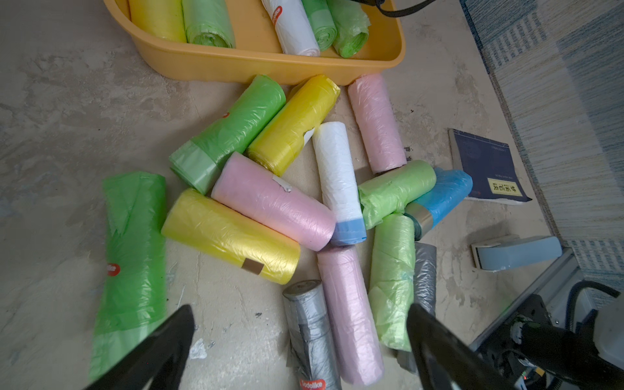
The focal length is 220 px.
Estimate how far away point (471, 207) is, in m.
0.405
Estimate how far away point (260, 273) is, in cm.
21.4
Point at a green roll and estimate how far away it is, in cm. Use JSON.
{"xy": [198, 161], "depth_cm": 20.8}
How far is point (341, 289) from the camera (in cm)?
23.8
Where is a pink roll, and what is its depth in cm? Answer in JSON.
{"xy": [250, 190], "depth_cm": 21.2}
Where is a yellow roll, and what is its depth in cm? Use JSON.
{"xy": [202, 224], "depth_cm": 19.4}
